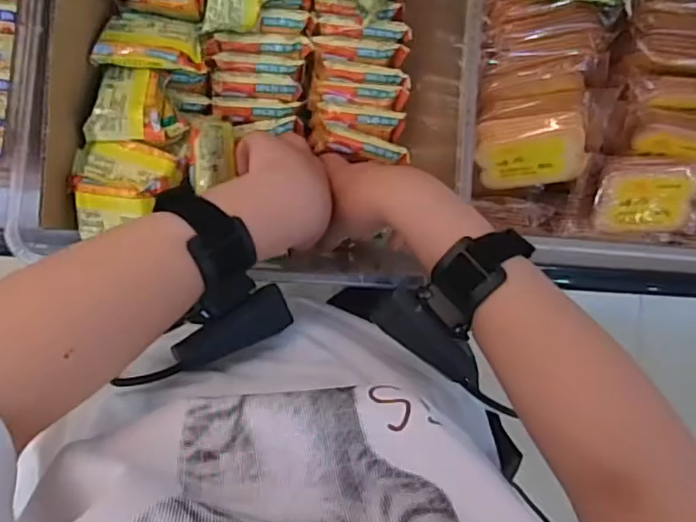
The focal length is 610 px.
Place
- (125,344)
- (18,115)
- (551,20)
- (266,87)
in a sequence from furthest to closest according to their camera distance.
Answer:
(266,87) > (551,20) > (18,115) > (125,344)

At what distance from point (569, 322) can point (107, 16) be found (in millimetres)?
394

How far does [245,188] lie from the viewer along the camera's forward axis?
0.36 m

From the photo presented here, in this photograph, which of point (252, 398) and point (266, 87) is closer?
point (252, 398)

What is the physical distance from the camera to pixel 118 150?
425 mm

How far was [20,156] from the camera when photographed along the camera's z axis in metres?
0.38

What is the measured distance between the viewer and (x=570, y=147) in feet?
1.41

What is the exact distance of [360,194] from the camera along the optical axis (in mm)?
415

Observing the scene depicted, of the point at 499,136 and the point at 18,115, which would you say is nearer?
the point at 18,115

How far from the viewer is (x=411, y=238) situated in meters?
0.39

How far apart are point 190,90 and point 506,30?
25.1 centimetres

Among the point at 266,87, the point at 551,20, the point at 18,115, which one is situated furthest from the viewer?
the point at 266,87

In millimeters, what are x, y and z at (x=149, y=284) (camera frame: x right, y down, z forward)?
(-101, 11, 307)

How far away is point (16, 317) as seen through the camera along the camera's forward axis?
0.27m

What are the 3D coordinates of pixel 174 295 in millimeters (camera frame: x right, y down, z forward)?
(-91, 18, 318)

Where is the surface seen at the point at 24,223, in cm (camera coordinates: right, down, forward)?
(-20.5, -2.5, 38.0)

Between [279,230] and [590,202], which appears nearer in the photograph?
[279,230]

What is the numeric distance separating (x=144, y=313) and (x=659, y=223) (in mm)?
375

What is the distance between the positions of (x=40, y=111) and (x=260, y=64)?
7.16 inches

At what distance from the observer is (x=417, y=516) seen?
0.26 metres

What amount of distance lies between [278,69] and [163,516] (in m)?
0.38

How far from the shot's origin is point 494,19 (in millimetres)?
431

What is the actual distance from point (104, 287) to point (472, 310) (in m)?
0.20
